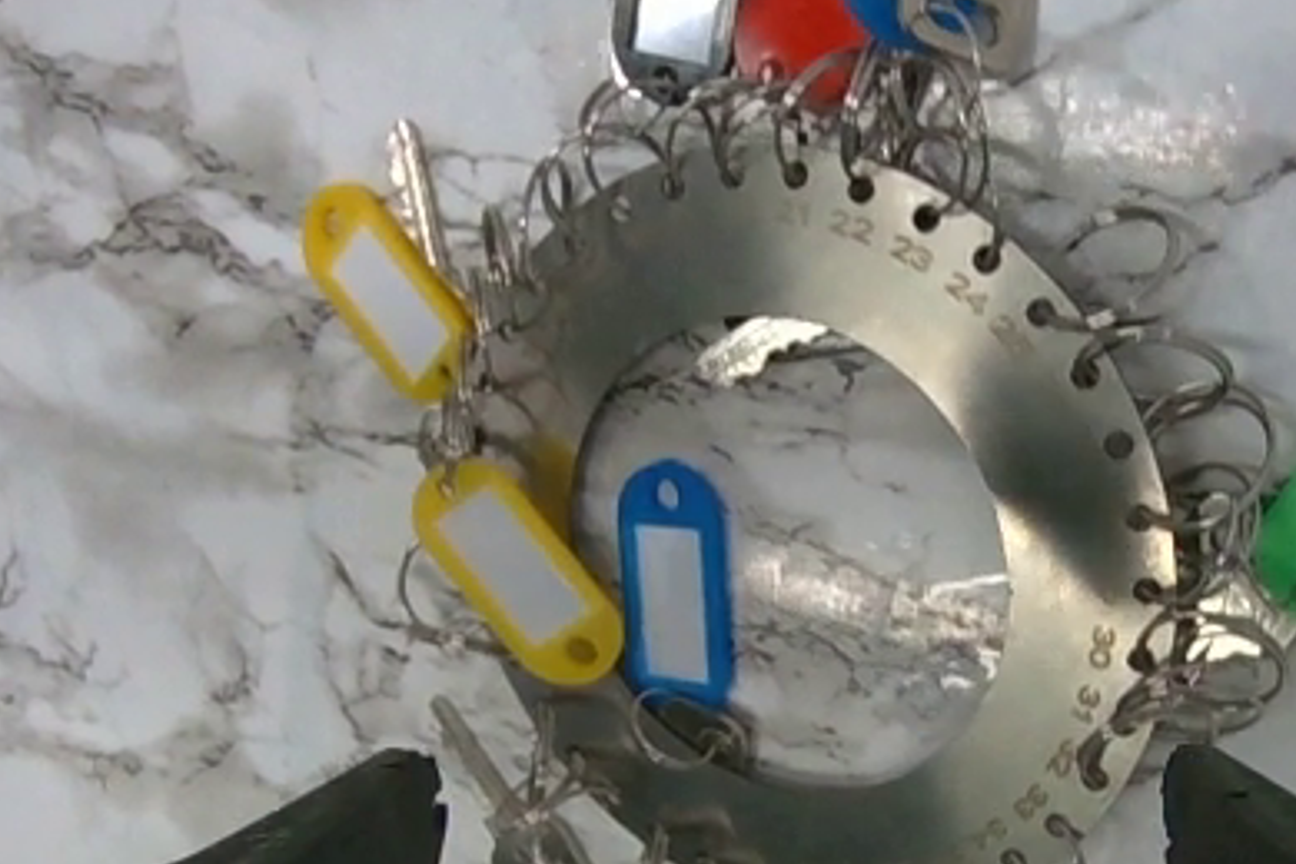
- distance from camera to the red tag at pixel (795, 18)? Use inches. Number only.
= 7.9
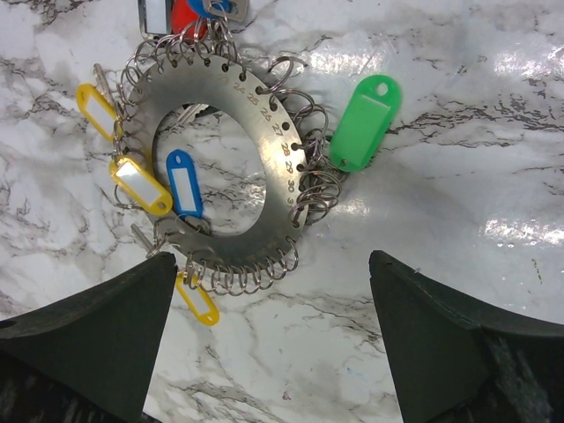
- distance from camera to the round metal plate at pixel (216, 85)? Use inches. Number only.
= 7.4
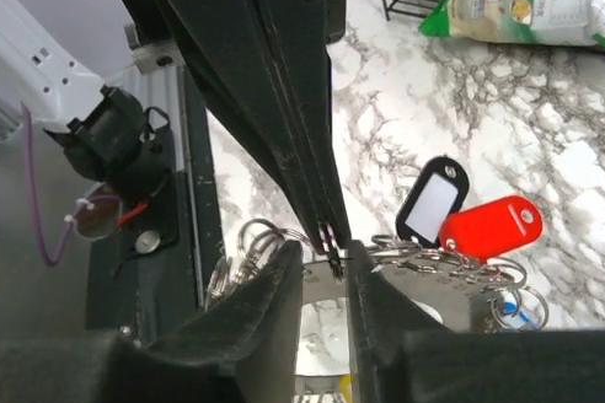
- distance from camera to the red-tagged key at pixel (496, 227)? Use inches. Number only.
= 7.7
